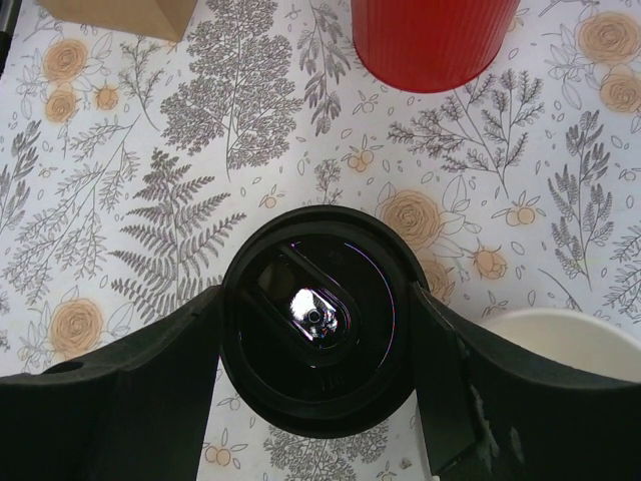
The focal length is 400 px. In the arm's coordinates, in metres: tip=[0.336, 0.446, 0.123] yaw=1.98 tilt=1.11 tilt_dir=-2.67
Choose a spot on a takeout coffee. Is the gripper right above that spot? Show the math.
Takeout coffee: at (317, 321)
Going straight down, the gripper lands at: (317, 295)
Gap right in the picture ≈ 0.000 m
Gap up in the picture ≈ -0.010 m
Picture right, in the arm's axes = (cos(yaw), sin(yaw)) = (cos(1.98), sin(1.98)) = (-0.398, 0.917)
Picture up, in the arm's axes = (-sin(yaw), cos(yaw)) = (-0.917, -0.398)
Move = gap right * picture right + gap up * picture up = 0.000 * (-0.398, 0.917) + (-0.010) * (-0.917, -0.398) = (0.009, 0.004) m
Goal = tip + move = (0.336, 0.446) + (0.009, 0.004) = (0.345, 0.450) m
Length of the move = sqrt(0.009^2 + 0.004^2) = 0.010 m
Lined up (within 0.02 m)? 0.010 < 0.02, so yes
